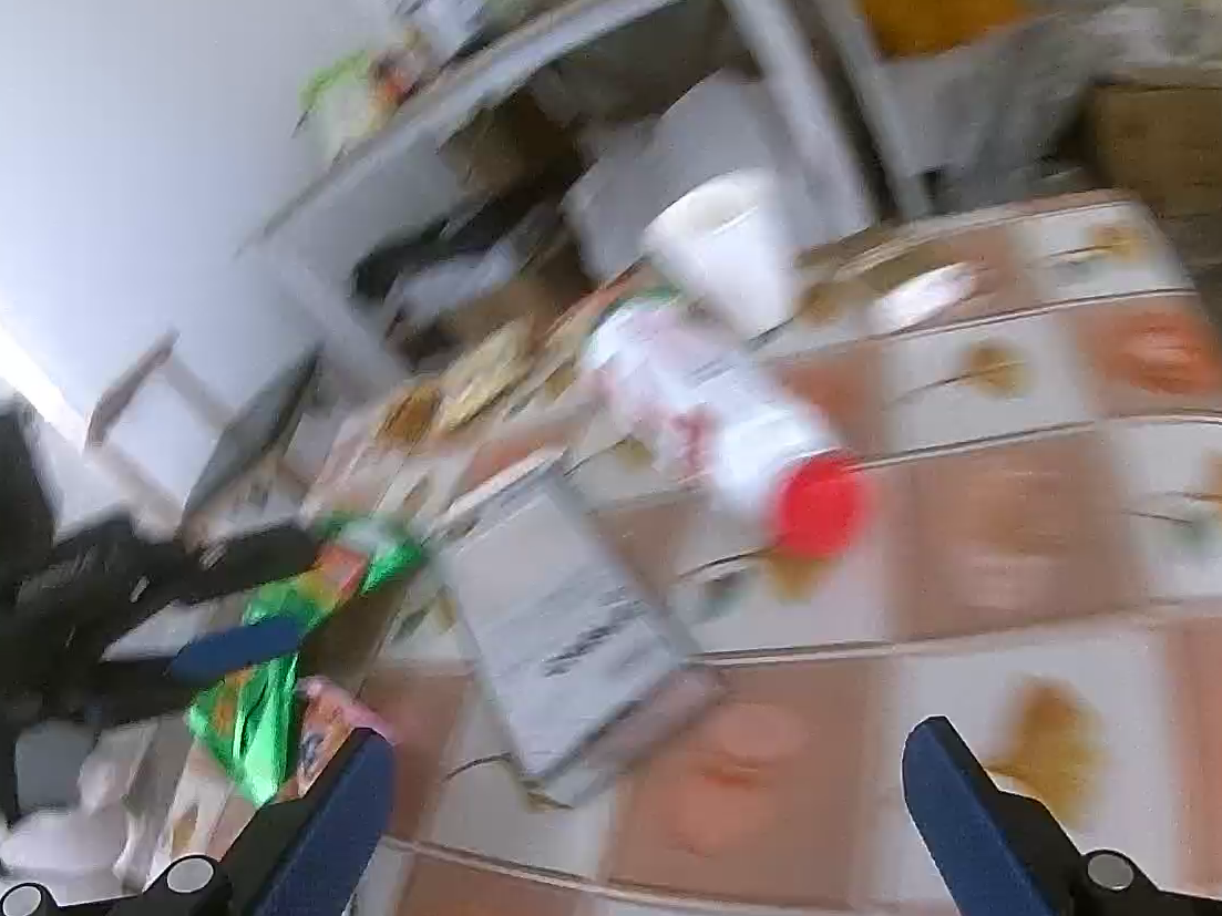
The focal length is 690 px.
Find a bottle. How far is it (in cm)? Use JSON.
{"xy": [730, 430], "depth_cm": 26.9}
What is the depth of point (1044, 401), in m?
0.27
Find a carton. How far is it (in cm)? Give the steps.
Position in the image: (575, 640)
Edges: (479, 683), (630, 570)
Size in the image = sqrt((630 - 479)^2 + (683 - 570)^2) = 189 px
Real size ≈ 8.1 cm
Depth = focal length * real size / size in the image = 690 * 8.1 / 189 = 29.6 cm
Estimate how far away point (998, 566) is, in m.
0.23
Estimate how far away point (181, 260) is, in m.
1.41
